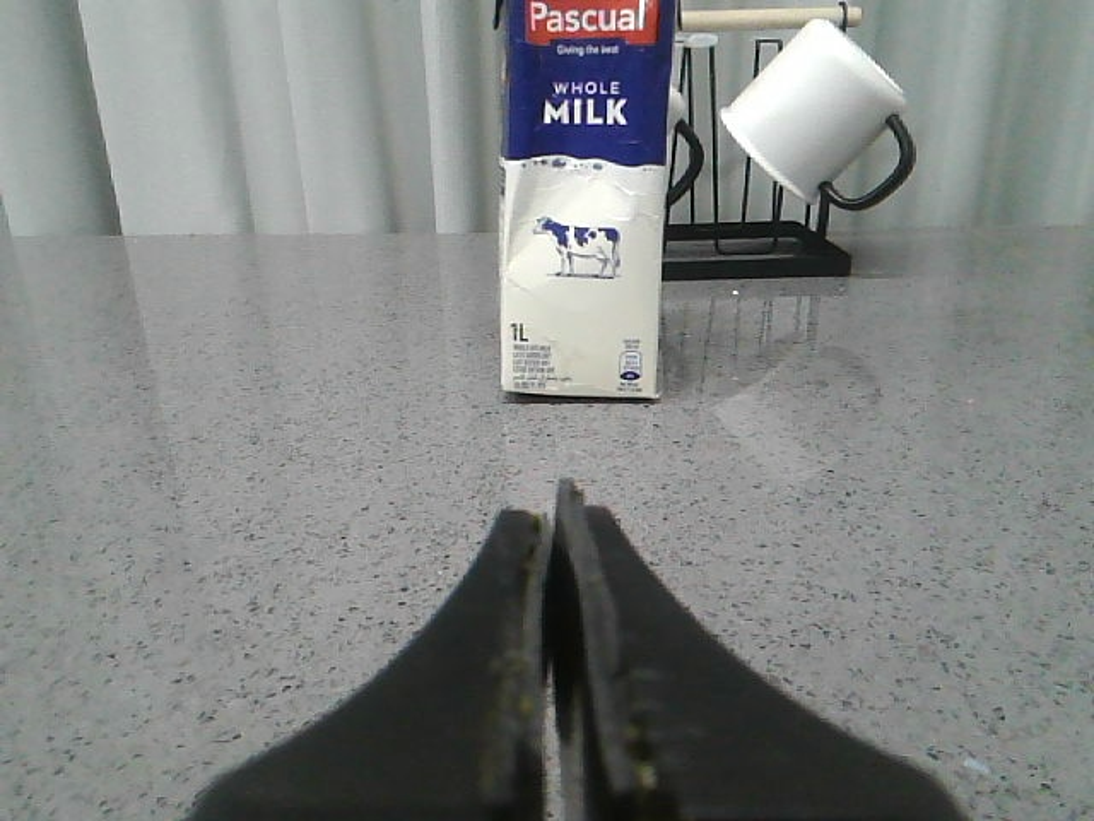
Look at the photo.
Can the hand, opened 9 centimeters, get around the cup near (823, 101)?
=> No.
How much distance separates the camera from the cup near (823, 101)?
=> 52.8 centimeters.
